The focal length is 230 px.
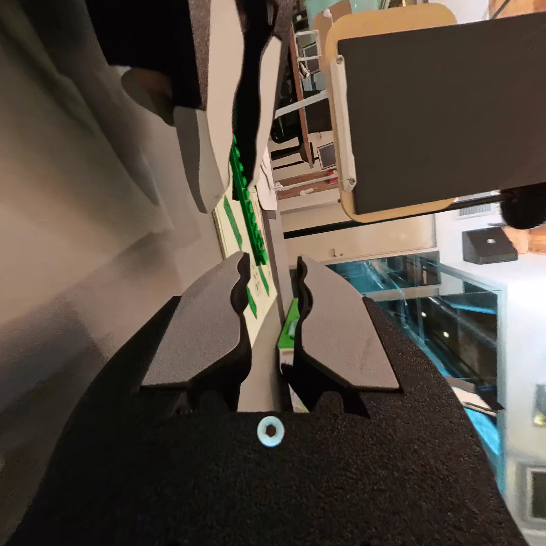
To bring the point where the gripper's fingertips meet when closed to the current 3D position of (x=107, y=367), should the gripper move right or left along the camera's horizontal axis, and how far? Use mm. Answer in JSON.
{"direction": "left", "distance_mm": 48}

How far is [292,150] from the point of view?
1873 mm

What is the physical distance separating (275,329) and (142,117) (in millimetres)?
345

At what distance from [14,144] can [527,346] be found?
11.476ft

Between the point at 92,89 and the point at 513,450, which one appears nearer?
the point at 92,89

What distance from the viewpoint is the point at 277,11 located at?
0.118 metres

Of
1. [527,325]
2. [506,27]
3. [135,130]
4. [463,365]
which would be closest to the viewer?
[135,130]

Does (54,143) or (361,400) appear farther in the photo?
(54,143)

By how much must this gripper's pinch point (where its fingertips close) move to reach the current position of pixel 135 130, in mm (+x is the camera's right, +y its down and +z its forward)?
(-88, -82, 3)

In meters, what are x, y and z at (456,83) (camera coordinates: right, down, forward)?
(0.325, -0.335, 0.405)

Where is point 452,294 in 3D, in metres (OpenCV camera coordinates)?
(2.681, 0.317, 3.425)

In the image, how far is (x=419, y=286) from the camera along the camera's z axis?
3.709 meters

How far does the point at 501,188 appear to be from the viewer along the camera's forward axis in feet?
1.465

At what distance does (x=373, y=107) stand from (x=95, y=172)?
454 millimetres

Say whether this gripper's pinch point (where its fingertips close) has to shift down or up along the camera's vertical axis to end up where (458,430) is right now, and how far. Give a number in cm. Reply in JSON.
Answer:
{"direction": "down", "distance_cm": 4.6}

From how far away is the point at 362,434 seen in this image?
4.9 cm

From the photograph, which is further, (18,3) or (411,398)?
(18,3)

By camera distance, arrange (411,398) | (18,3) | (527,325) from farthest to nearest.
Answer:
(527,325), (18,3), (411,398)

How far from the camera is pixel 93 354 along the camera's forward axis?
104mm

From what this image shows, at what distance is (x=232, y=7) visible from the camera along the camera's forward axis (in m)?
0.089

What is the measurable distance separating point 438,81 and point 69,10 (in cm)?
52.8

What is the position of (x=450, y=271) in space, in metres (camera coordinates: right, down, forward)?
(2.480, -0.022, 3.209)

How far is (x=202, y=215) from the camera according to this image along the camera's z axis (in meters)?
0.216

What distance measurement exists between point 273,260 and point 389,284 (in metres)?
4.131

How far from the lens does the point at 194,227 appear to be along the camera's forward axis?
7.81 inches

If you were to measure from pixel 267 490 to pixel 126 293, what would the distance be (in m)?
0.118

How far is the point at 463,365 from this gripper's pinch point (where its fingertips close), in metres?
5.338
